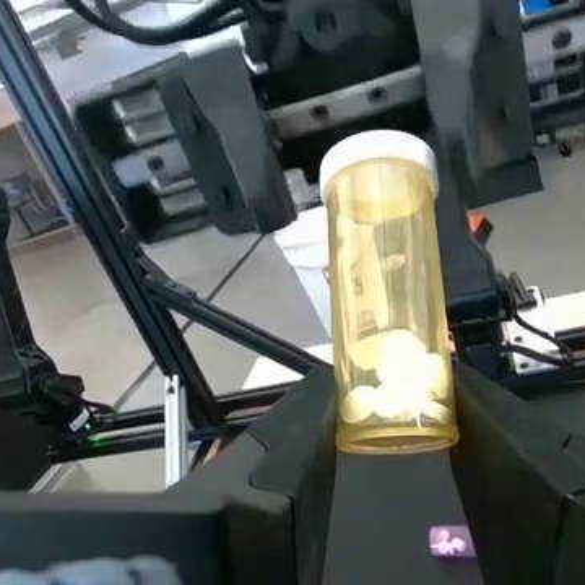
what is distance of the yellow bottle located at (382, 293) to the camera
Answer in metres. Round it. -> 0.10 metres
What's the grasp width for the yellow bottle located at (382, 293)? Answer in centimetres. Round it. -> 2 centimetres
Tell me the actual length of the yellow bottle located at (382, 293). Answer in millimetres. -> 67 millimetres
